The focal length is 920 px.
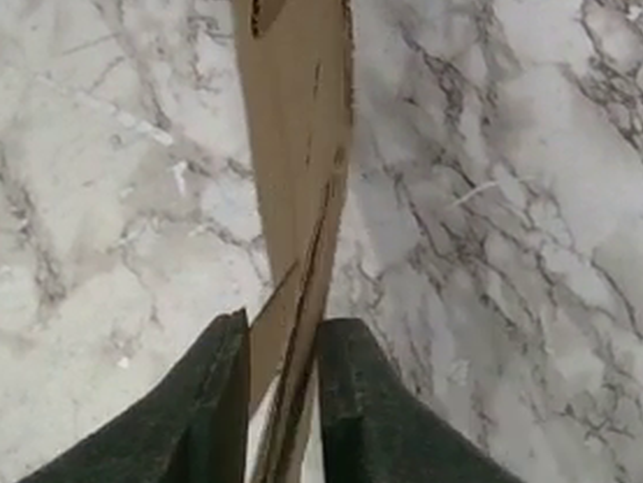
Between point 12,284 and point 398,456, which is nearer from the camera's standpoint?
point 398,456

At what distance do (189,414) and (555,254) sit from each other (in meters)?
0.293

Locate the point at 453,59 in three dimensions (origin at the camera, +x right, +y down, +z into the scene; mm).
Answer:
(62, -85, 425)

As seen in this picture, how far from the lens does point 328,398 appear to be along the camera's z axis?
0.352 feet

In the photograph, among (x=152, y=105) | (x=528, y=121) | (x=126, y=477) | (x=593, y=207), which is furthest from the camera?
(x=152, y=105)

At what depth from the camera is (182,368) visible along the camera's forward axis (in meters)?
0.118

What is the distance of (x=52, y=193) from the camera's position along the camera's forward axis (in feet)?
1.402

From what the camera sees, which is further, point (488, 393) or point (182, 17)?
point (182, 17)

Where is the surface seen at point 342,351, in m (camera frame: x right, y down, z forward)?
(0.003, 0.015, 0.124)

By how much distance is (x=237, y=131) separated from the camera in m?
0.425

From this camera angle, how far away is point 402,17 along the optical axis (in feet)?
1.449

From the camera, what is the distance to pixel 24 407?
1.246 ft

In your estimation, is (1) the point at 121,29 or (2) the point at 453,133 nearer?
(2) the point at 453,133

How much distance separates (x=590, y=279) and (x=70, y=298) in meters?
0.220

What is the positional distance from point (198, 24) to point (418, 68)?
0.117 meters

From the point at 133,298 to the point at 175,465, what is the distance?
31.6 centimetres

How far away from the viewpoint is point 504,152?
39.8cm

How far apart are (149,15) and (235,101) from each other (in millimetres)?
78

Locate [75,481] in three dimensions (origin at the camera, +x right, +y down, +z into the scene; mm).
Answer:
(-22, 21, 82)

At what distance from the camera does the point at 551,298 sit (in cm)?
36.4

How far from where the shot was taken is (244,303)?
1.264ft

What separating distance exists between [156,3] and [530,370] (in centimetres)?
26.9

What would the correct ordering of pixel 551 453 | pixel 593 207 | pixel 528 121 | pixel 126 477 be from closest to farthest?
pixel 126 477, pixel 551 453, pixel 593 207, pixel 528 121
